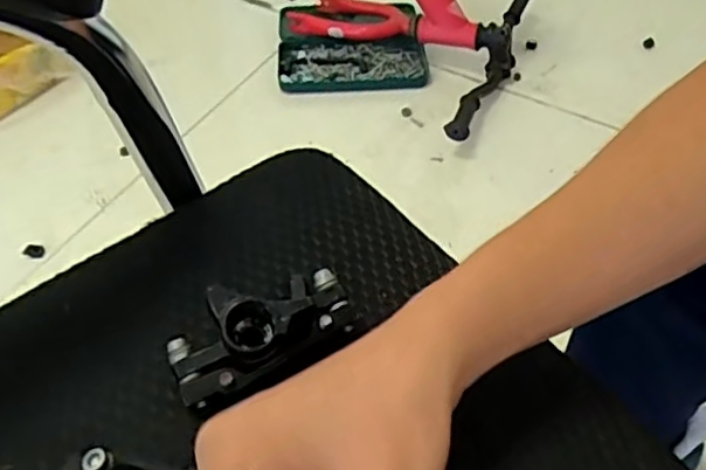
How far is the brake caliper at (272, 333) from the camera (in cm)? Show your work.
Edge pixels: (171, 371), (343, 288)
True size ≈ 9.0 cm
Apparent size = √((343 − 171)² + (371 − 288)²) = 191 px
Focal length ≈ 730 px
Distance from the camera = focal length × true size ÷ apparent size = 730 × 9.0 ÷ 191 = 34.4 cm
